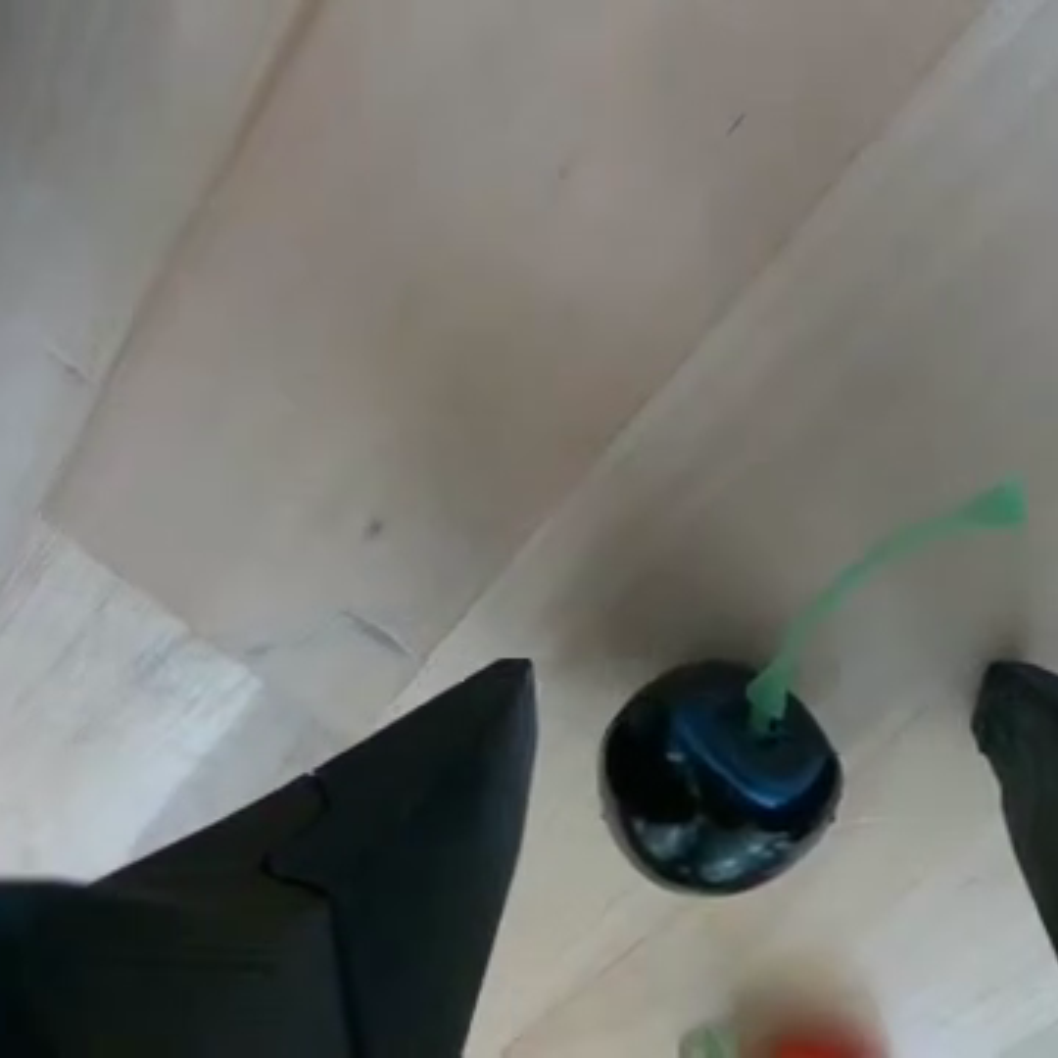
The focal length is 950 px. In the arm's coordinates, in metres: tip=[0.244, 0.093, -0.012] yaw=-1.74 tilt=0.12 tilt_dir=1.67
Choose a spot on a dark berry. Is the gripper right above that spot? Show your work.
Dark berry: at (721, 780)
Spot straight below the gripper: (749, 704)
Offset right in the picture ≈ -0.002 m
Offset up in the picture ≈ -0.003 m
Picture right, in the arm's axes = (cos(yaw), sin(yaw)) = (cos(-1.74), sin(-1.74)) = (-0.168, -0.986)
Picture up, in the arm's axes = (-sin(yaw), cos(yaw)) = (0.986, -0.168)
Move = offset right * picture right + offset up * picture up = -0.002 * (-0.168, -0.986) + (-0.003) * (0.986, -0.168) = (-0.003, 0.002) m
Target = tip + move = (0.244, 0.093) + (-0.003, 0.002) = (0.241, 0.095) m
Distance to move = sqrt((-0.003)^2 + 0.002^2) = 0.004 m
Lined up (within 0.02 m)? 0.004 < 0.02, so yes
